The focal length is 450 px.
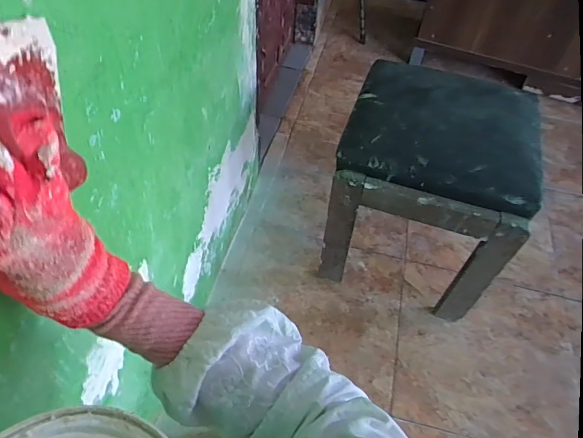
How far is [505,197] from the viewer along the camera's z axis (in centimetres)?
79.6

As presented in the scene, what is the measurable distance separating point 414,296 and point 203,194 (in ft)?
1.964

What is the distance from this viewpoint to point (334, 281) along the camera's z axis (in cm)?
110.4

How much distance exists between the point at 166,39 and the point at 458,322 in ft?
2.915

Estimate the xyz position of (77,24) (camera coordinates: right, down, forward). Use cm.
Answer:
(-18.3, -16.5, 38.0)

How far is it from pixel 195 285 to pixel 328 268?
1.108ft

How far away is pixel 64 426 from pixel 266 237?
887mm

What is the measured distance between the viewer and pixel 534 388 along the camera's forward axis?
98.4 cm

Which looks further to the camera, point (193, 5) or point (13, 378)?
point (193, 5)

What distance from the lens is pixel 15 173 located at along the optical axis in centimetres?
28.1

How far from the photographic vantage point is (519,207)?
2.571ft

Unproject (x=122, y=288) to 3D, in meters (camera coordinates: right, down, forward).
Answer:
(-0.137, 0.056, 0.363)

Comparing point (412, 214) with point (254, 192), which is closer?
point (412, 214)

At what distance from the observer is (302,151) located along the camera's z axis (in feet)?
4.737

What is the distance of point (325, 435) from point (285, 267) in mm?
809

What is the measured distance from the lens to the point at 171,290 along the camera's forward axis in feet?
2.525

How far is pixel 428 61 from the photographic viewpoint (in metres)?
1.733

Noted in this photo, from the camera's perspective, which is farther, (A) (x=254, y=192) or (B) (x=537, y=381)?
(A) (x=254, y=192)

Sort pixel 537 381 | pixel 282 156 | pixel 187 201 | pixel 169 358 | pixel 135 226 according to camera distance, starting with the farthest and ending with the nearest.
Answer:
1. pixel 282 156
2. pixel 537 381
3. pixel 187 201
4. pixel 135 226
5. pixel 169 358

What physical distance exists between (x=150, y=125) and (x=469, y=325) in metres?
0.865

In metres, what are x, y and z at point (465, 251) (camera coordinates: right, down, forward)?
(0.453, 0.084, 1.160)

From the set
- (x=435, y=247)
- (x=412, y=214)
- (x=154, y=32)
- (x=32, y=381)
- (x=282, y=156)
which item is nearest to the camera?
(x=32, y=381)

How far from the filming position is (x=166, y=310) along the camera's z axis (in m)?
0.373
